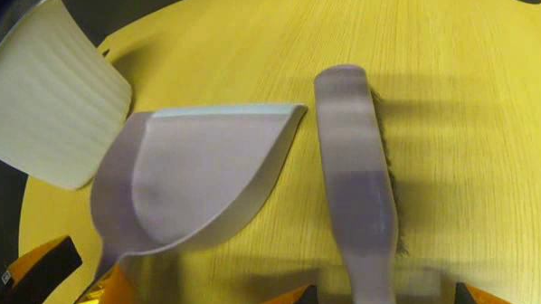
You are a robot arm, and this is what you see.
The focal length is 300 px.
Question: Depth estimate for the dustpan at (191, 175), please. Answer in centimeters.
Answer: Approx. 25.5 centimeters.

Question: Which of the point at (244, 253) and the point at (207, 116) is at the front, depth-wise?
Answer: The point at (244, 253).

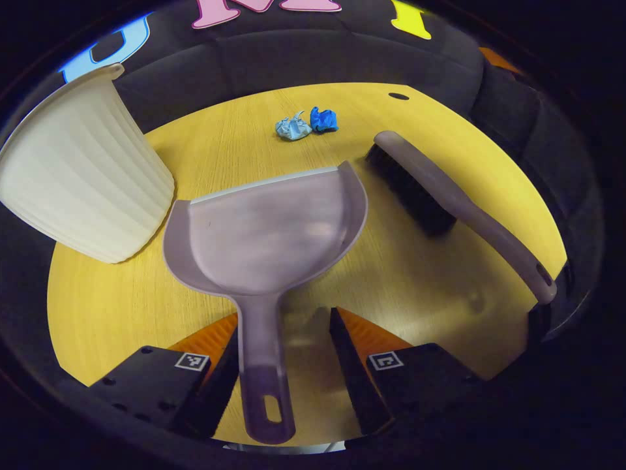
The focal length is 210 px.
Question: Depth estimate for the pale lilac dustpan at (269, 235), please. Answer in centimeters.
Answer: Approx. 19.9 centimeters.

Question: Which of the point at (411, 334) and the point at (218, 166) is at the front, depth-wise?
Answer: The point at (411, 334).

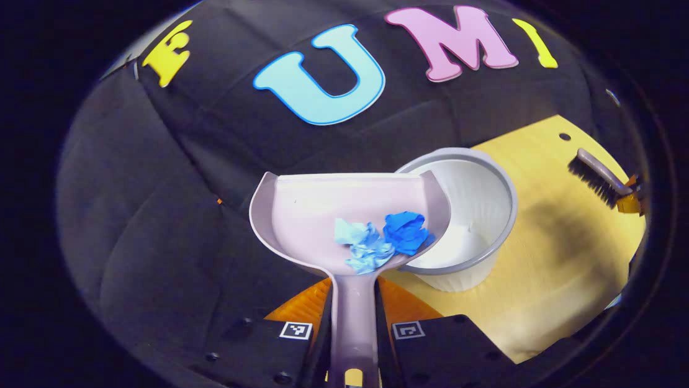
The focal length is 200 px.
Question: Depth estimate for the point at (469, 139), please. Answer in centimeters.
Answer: Approx. 45.2 centimeters.

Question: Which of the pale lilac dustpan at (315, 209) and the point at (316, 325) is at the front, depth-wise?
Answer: The point at (316, 325).

